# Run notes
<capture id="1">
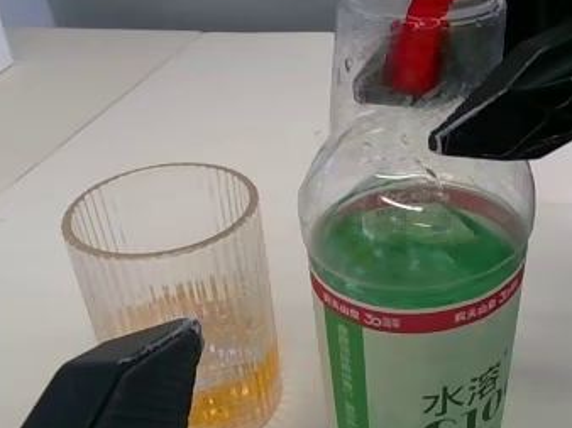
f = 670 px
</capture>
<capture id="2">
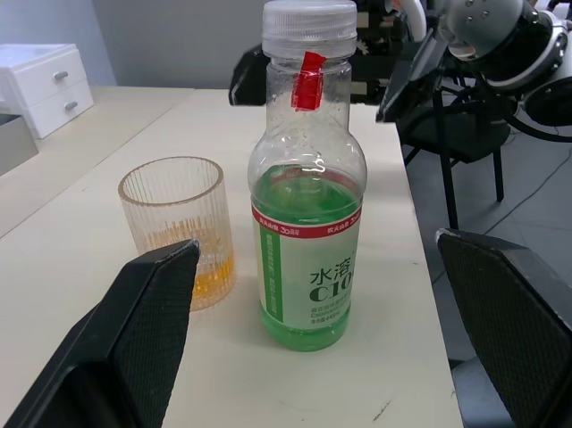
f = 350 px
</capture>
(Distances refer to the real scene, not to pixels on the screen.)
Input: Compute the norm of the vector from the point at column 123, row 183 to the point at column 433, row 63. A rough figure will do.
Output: 20 centimeters
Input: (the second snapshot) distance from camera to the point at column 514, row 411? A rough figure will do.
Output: 7 centimeters
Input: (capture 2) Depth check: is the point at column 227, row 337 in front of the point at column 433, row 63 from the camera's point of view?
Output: No
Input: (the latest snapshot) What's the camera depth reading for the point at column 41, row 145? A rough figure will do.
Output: 51 centimeters
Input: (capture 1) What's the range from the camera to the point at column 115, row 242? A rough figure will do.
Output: 27 centimeters
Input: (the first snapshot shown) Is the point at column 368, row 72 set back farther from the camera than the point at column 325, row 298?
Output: No
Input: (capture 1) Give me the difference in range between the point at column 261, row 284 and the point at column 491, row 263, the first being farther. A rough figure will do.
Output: 8 centimeters
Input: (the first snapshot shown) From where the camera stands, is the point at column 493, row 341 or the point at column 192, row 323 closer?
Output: The point at column 192, row 323
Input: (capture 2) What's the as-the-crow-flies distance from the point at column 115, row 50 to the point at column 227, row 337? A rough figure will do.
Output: 87 centimeters
